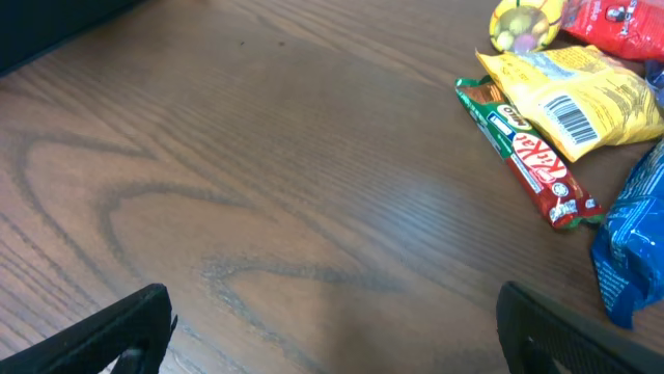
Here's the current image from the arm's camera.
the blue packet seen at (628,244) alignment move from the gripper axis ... 153 millimetres right, then 27 millimetres down.
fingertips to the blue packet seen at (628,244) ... 172 millimetres.
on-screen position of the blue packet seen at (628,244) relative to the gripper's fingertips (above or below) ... Above.
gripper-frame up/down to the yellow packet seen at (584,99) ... 31 millimetres up.
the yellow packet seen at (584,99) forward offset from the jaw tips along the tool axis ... 157 millimetres.
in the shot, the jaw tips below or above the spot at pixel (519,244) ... Below.
